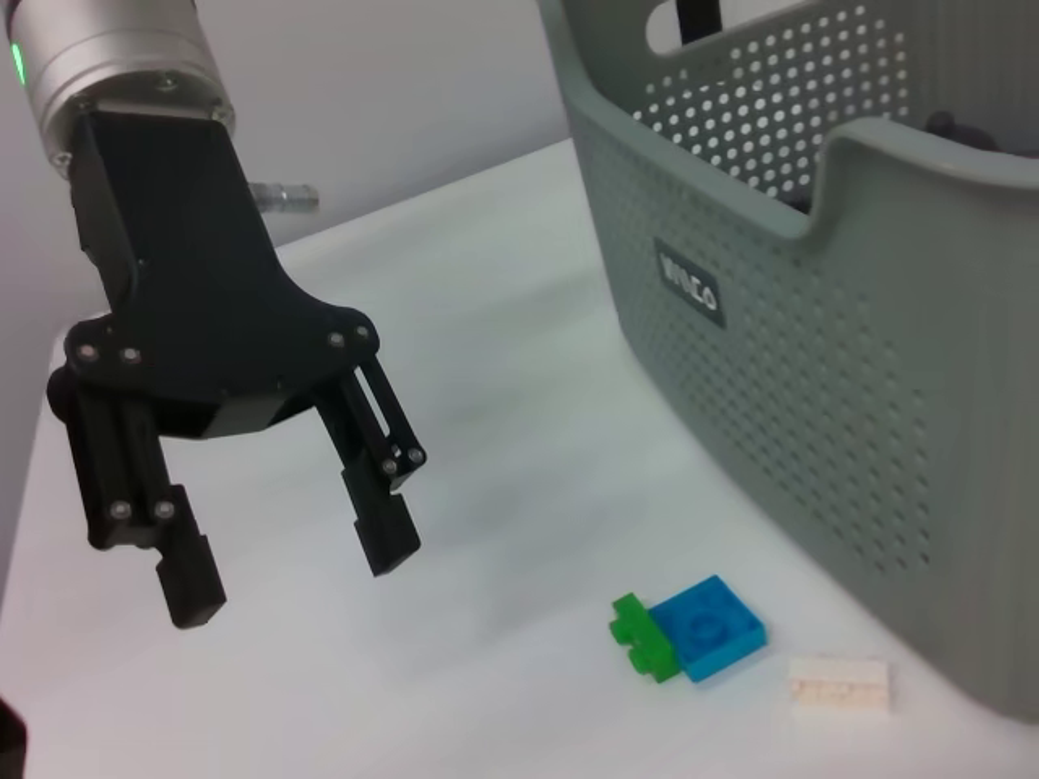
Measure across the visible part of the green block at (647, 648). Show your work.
Real size ≈ 3.5 cm
Edge pixels: (615, 600), (667, 678)
Apparent size = sqrt((667 - 615)^2 + (678 - 600)^2) = 94 px
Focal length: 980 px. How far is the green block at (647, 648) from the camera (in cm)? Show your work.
Distance = focal length * real size / apparent size = 980 * 3.5 / 94 = 36.5 cm
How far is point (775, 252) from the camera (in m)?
0.289
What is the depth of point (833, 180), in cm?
23.8
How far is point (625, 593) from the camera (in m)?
0.389
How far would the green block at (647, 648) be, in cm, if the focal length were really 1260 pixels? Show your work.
Distance = focal length * real size / apparent size = 1260 * 3.5 / 94 = 46.9 cm
